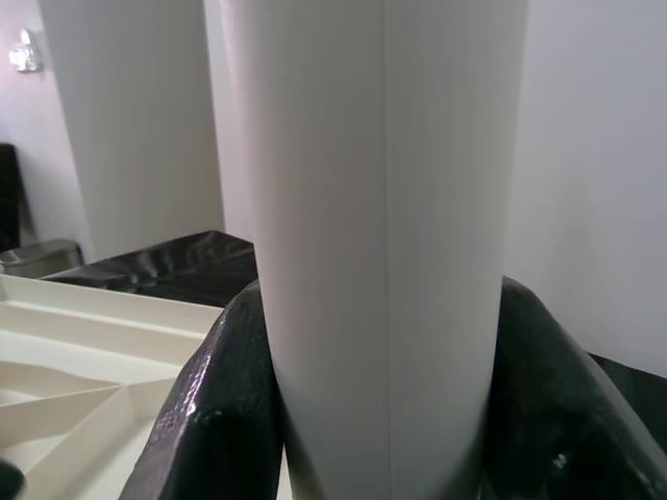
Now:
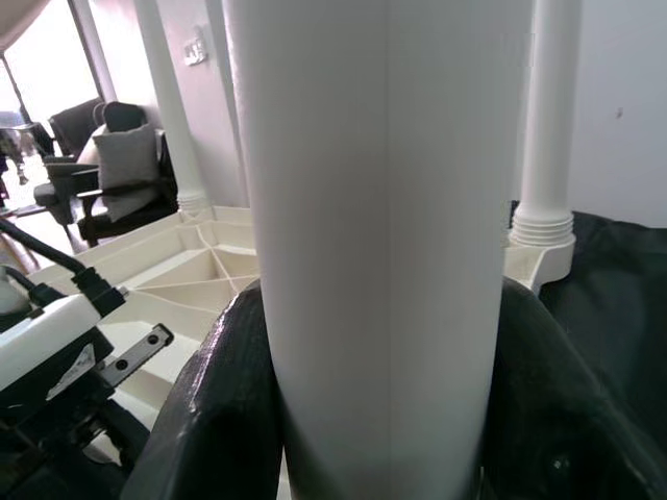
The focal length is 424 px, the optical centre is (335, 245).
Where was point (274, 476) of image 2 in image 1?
on the gripper
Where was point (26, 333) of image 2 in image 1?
out of view
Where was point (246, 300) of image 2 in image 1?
on the gripper
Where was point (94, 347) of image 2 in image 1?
out of view
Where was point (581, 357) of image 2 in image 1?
on the gripper
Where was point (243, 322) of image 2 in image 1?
on the gripper
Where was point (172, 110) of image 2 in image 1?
out of view
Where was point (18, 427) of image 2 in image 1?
out of view
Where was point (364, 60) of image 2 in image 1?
out of view
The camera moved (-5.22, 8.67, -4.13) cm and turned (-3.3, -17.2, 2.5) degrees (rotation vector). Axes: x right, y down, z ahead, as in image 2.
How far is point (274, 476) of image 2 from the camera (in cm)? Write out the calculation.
Same point in image 1: it moves with the camera, so can't triangulate
Depth by eye ≈ 6.1 cm
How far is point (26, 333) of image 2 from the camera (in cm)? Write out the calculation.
Same point in image 1: out of view, so can't triangulate
Depth by eye ≈ 15.6 cm
